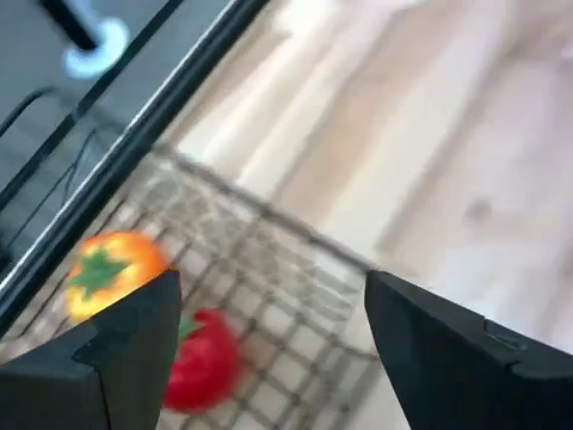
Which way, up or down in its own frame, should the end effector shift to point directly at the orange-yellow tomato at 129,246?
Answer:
down
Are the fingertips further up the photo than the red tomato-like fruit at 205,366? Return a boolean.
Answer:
True
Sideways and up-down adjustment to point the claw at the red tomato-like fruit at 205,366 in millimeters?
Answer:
left by 31; down by 111
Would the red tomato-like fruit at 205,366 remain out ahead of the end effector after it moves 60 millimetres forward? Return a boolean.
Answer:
True
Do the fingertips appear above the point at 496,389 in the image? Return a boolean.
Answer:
True
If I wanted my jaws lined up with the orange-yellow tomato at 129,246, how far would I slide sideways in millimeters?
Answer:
left by 92
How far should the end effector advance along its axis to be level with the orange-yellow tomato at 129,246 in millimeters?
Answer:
165
